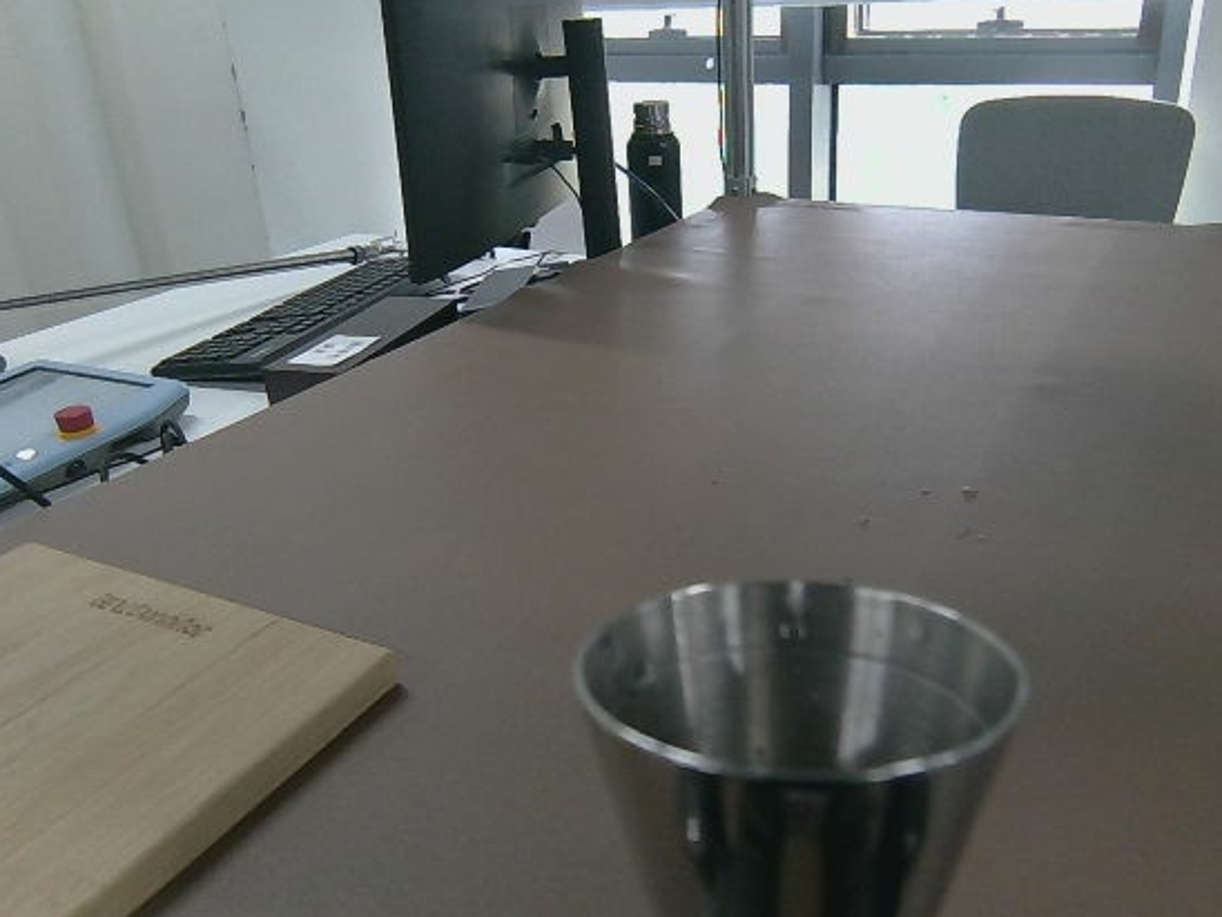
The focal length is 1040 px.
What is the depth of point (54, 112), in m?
2.245
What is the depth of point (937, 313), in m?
0.883
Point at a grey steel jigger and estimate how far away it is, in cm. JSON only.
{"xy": [799, 739], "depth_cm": 12.6}
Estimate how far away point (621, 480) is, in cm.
61.2
